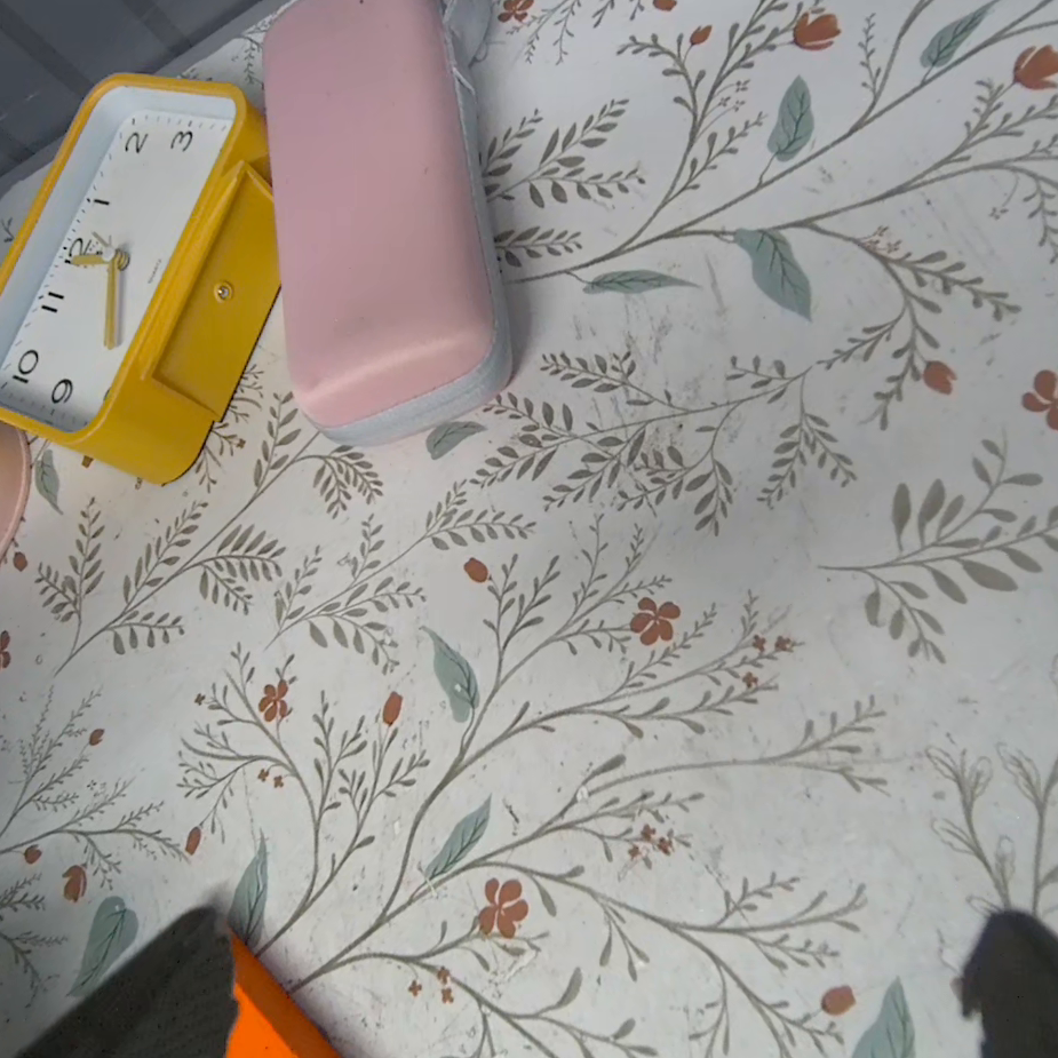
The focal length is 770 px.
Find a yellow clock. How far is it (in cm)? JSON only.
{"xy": [125, 310], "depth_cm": 30.3}
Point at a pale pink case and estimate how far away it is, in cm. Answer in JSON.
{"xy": [391, 286], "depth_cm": 24.7}
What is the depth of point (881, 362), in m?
0.237
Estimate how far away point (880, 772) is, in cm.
20.7
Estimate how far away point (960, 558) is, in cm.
21.5
